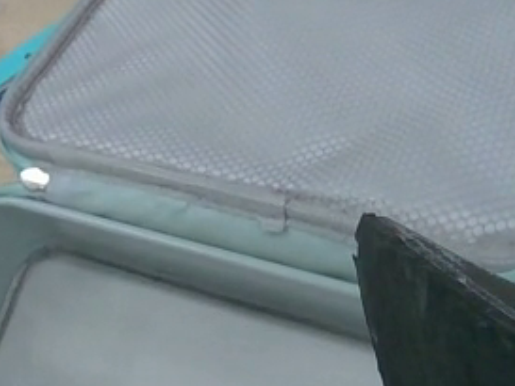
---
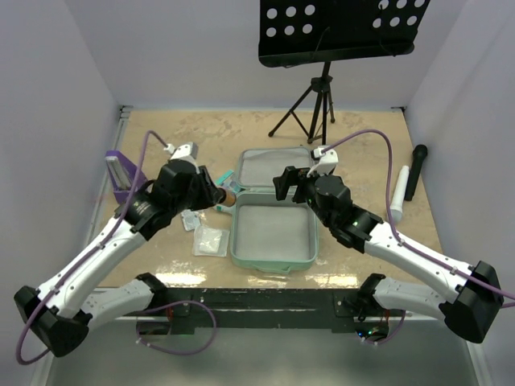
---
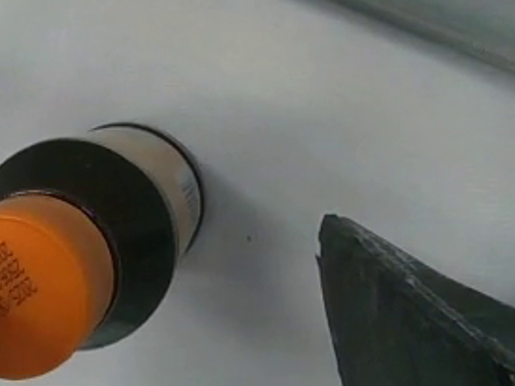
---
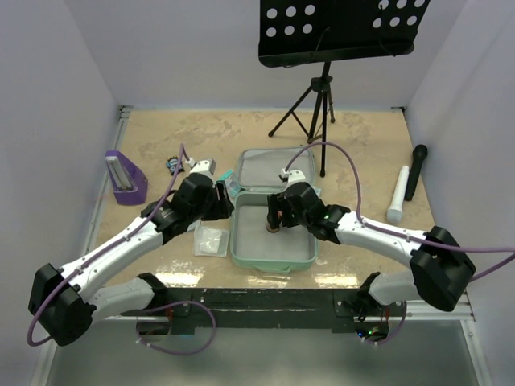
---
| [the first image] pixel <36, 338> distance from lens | 367 mm |
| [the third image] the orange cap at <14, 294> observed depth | 115 mm |
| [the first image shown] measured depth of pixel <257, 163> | 296 mm |
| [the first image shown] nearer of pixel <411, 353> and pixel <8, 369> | pixel <411, 353> |
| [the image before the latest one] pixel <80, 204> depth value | 134 mm |
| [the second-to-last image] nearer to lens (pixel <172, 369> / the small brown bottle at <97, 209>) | the small brown bottle at <97, 209> |
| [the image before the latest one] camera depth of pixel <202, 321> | 216 mm |
